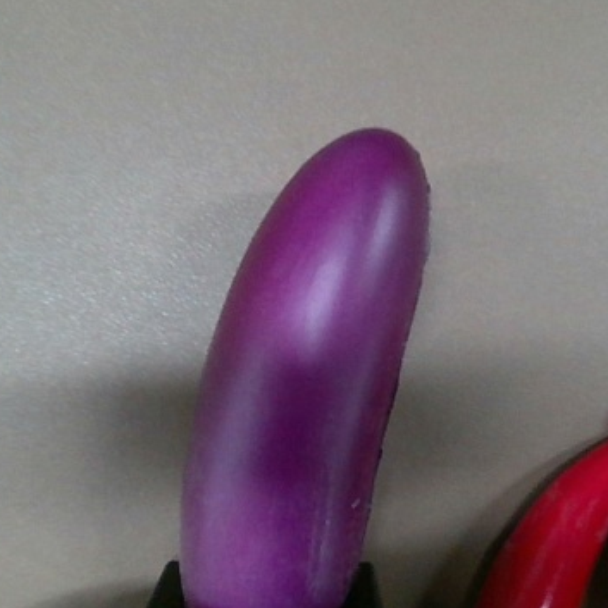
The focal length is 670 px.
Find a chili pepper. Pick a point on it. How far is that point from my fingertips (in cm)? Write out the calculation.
Where the fingertips would meet: at (268, 600), depth ≈ 16.4 cm
Chili pepper: at (536, 583), depth ≈ 15.7 cm
Ahead = object depth - fingertip depth = 15.7 - 16.4 = -0.7 cm
Right of the fingertips ≈ 6.4 cm
Down from the fingertips ≈ -0.7 cm
Total distance = √(ahead² + right² + down²) = √((-0.7)² + 6.4² + (-0.7)²) = 6.5 cm
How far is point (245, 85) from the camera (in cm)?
16.4
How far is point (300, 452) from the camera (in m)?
0.111
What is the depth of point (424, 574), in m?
0.170
